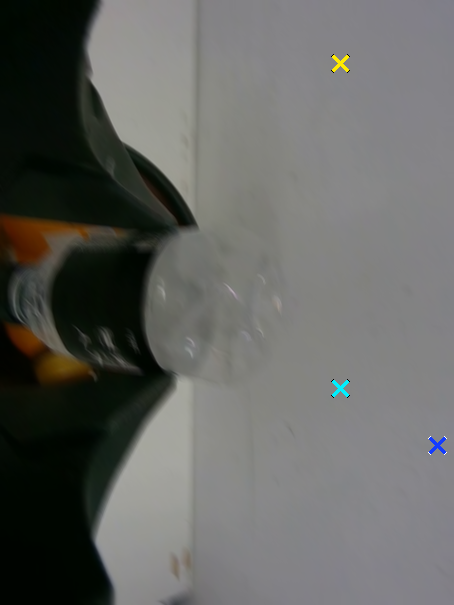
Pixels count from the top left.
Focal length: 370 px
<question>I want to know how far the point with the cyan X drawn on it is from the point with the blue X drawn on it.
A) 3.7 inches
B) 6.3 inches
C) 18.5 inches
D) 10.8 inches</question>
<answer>A) 3.7 inches</answer>
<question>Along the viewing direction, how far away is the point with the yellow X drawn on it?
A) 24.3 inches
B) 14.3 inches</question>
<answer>B) 14.3 inches</answer>
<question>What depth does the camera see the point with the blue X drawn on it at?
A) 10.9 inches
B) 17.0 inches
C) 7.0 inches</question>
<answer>A) 10.9 inches</answer>
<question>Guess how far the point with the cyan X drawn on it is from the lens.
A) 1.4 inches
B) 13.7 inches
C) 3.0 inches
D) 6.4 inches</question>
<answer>B) 13.7 inches</answer>
